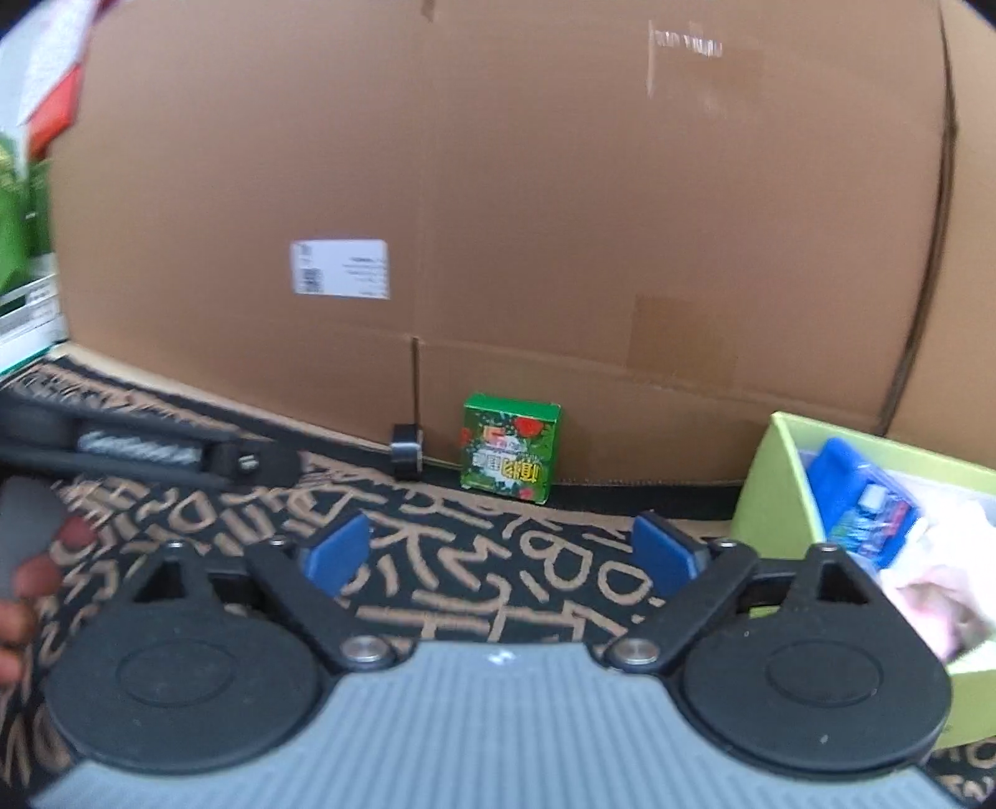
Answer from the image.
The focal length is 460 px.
[request] From this photo, how wide is the green carton?
A) 63 millimetres B) 171 millimetres C) 104 millimetres
[reply] A
[request] What depth would a depth sensor at the camera report for the patterned mat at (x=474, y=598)?
A) 489 millimetres B) 253 millimetres
[reply] B
[request] Could you estimate how far the green carton is from the camera?
A) 150 millimetres B) 302 millimetres C) 1226 millimetres D) 609 millimetres
[reply] B
[request] Tell me the distance between the big cardboard box at (x=530, y=187) and the patterned mat.
A) 461 millimetres B) 240 millimetres
[reply] B
